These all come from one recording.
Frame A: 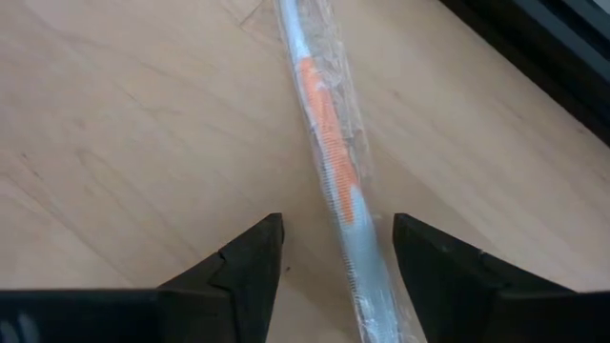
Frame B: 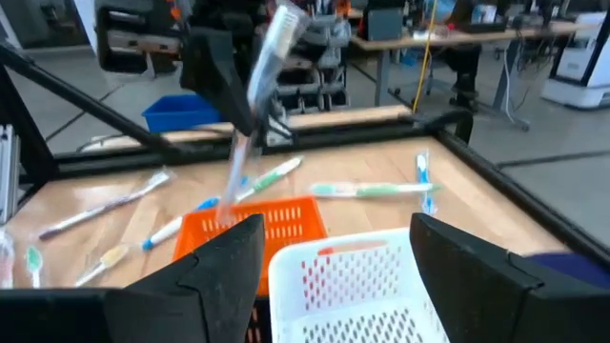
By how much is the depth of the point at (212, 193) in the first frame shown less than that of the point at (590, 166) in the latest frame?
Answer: 1899 millimeters.
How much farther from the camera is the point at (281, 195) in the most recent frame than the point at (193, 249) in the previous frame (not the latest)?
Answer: 365 millimeters.
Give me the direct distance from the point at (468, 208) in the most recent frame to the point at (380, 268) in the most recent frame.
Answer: 214 millimeters.
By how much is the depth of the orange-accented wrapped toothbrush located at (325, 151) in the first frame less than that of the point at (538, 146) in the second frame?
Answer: 2170 millimeters.
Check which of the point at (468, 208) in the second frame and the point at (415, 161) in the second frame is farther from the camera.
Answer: The point at (415, 161) in the second frame.
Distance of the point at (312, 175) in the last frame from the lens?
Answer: 515 millimeters.
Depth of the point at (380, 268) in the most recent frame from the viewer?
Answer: 282 millimeters.
